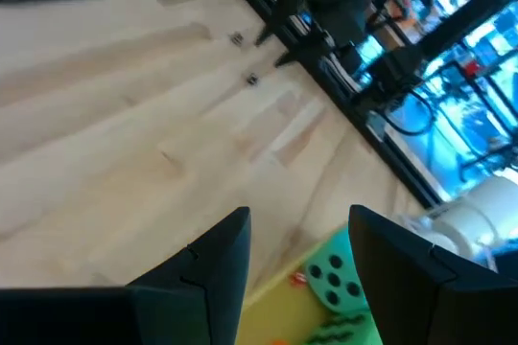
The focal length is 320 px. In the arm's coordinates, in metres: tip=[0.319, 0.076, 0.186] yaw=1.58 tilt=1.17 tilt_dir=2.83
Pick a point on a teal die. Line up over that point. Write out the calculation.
Teal die: at (331, 273)
Spot straight below the gripper: (129, 335)
Error right in the picture ≈ 0.178 m
Error up in the picture ≈ 0.078 m
Picture right, in the arm's axes = (cos(yaw), sin(yaw)) = (cos(1.58), sin(1.58)) = (-0.009, 1.000)
Picture up, in the arm's axes = (-sin(yaw), cos(yaw)) = (-1.000, -0.009)
Move = error right × picture right + error up × picture up = 0.178 × (-0.009, 1.000) + 0.078 × (-1.000, -0.009) = (-0.080, 0.177) m
Goal = tip + move = (0.319, 0.076) + (-0.080, 0.177) = (0.239, 0.253) m
Length of the move = √((-0.080)² + 0.177²) = 0.194 m
Lined up already (within 0.02 m)? 0.194 ≥ 0.02, so no
